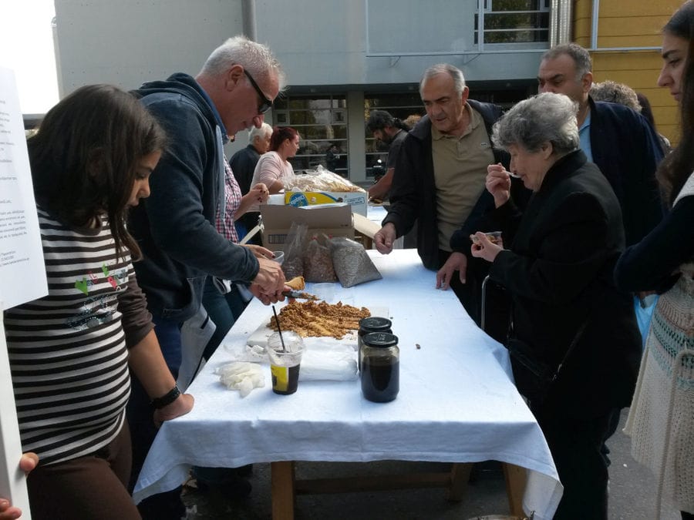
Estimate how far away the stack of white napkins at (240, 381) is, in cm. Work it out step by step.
Edges: (219, 379), (264, 379)
Physical size: about 12.4 cm
Apparent size = 264 - 219 = 45 px
Focal length: about 540 px
Distance = focal length * physical size / apparent size = 540 * 12.4 / 45 = 148.8 cm
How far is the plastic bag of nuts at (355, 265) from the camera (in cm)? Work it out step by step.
Edges: (340, 237), (353, 286)
Physical size: about 24.0 cm
Apparent size = sqrt((353 - 340)^2 + (286 - 237)^2) = 51 px
Distance = focal length * physical size / apparent size = 540 * 24.0 / 51 = 254.1 cm
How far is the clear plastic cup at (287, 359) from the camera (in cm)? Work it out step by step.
Edges: (285, 331), (285, 395)
Physical size: about 16.5 cm
Apparent size = 395 - 331 = 64 px
Distance = focal length * physical size / apparent size = 540 * 16.5 / 64 = 139.2 cm
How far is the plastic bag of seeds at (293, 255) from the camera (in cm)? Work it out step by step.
Edges: (296, 223), (289, 281)
Physical size: about 27.6 cm
Apparent size = sqrt((296 - 289)^2 + (281 - 223)^2) = 58 px
Distance = focal length * physical size / apparent size = 540 * 27.6 / 58 = 257.0 cm
